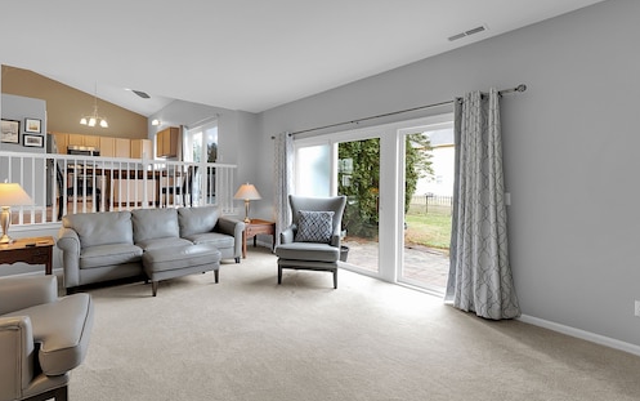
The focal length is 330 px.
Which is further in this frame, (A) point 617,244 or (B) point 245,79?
(B) point 245,79

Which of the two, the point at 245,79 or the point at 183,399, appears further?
the point at 245,79

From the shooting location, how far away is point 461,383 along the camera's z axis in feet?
6.72

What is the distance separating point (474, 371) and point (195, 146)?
23.9 feet

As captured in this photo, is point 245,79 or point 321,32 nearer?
point 321,32

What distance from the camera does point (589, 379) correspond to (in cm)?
216

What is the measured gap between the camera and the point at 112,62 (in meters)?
3.55

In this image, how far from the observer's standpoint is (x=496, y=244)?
9.80 ft

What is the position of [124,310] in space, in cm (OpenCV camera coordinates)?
(-184, 102, 294)

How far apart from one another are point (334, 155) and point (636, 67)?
3159 millimetres

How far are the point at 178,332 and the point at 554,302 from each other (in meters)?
3.09

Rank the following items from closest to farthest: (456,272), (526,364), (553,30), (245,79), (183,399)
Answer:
1. (183,399)
2. (526,364)
3. (553,30)
4. (456,272)
5. (245,79)

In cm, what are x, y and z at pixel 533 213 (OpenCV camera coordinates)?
(182, 10, 295)

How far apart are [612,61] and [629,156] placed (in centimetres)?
71

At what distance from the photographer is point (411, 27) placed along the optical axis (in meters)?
2.86

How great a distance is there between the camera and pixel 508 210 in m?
3.08

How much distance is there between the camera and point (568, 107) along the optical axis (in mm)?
2729

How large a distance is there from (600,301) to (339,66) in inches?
126

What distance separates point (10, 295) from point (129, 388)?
882 millimetres

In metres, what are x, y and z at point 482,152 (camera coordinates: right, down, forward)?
(1.46, -0.44, 3.08)

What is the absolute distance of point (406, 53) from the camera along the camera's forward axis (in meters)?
3.42

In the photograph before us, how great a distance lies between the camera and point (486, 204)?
307 centimetres

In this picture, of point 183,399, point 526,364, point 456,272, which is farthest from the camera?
point 456,272
